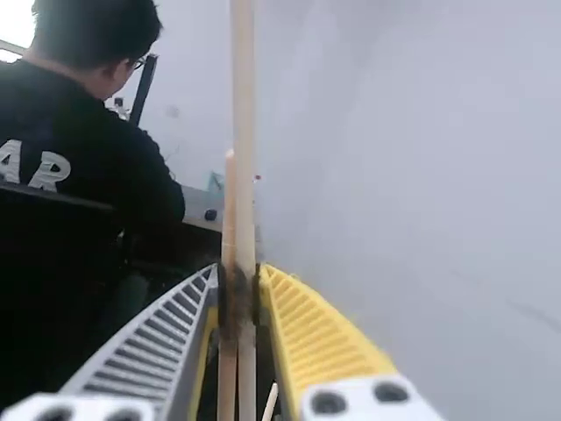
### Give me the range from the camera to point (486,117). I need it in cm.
76.0

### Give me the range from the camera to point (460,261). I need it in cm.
78.1

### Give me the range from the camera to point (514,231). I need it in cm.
69.6

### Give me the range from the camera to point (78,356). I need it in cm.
72.5

